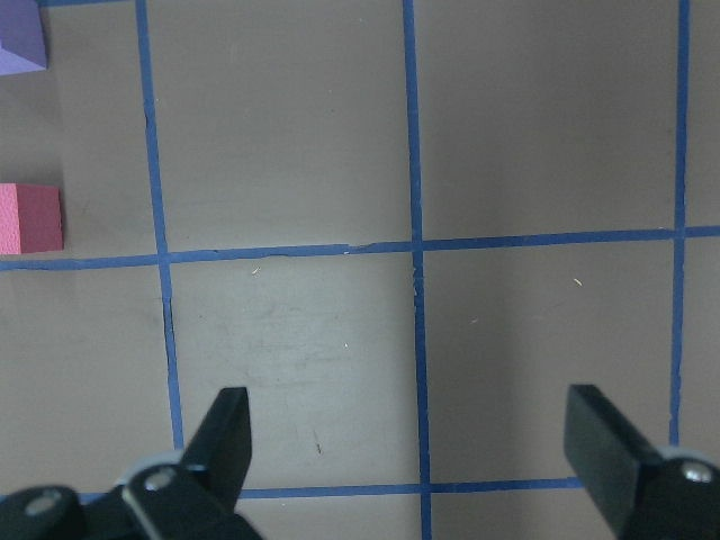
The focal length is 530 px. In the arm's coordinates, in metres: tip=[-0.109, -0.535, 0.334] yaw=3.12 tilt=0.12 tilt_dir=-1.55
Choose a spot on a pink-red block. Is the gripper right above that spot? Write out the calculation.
Pink-red block: at (30, 227)
Going straight down, the gripper lands at: (392, 277)
Error right in the image ≈ -0.315 m
Error up in the image ≈ 0.051 m
Image right, in the arm's axes = (cos(yaw), sin(yaw)) = (cos(3.12), sin(3.12)) = (-1.000, 0.022)
Image up, in the arm's axes = (-sin(yaw), cos(yaw)) = (-0.022, -1.000)
Move = error right · image right + error up · image up = -0.315 · (-1.000, 0.022) + 0.051 · (-0.022, -1.000) = (0.314, -0.058) m
Goal = tip + move = (-0.109, -0.535) + (0.314, -0.058) = (0.205, -0.593) m
Length of the move = √(0.314² + (-0.058)²) = 0.319 m
Lined up (within 0.02 m)? 0.319 ≥ 0.02, so no
